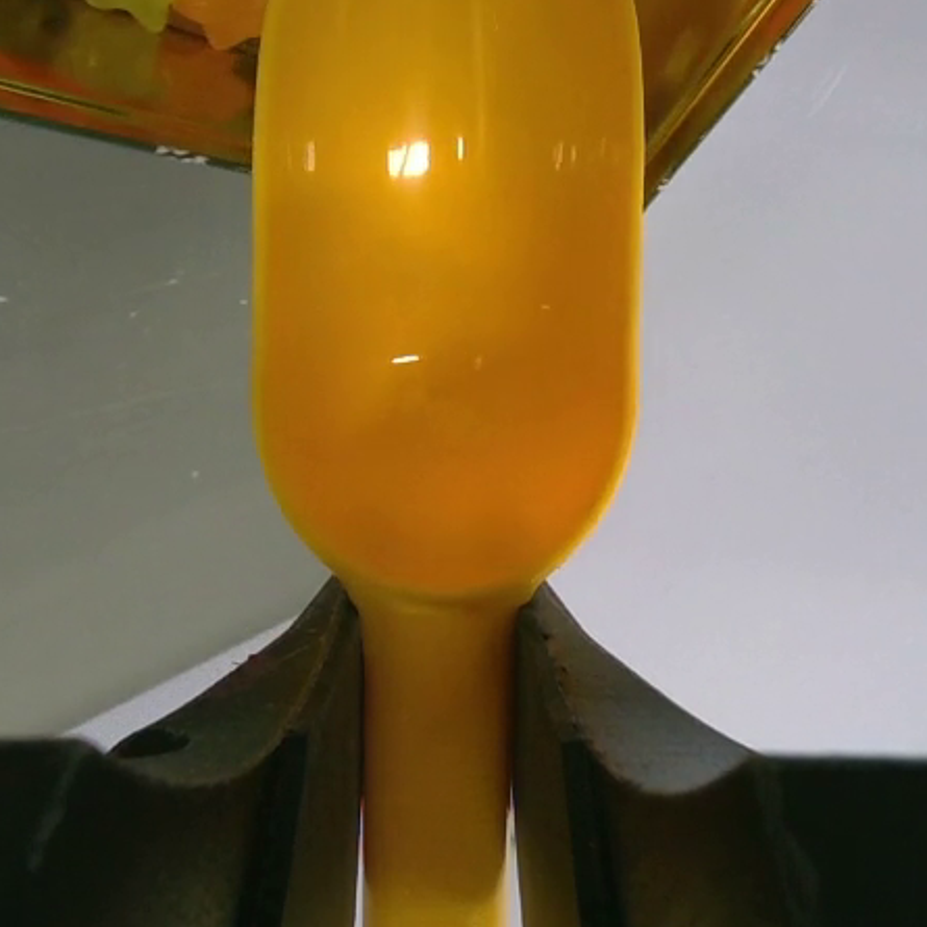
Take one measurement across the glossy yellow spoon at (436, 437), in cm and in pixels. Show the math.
Actual size ≈ 5.2 cm
Edge pixels: (259, 437), (630, 437)
Apparent size = 630 - 259 = 371 px
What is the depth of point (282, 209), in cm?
10.6
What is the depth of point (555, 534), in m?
0.111
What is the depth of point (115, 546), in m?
0.461
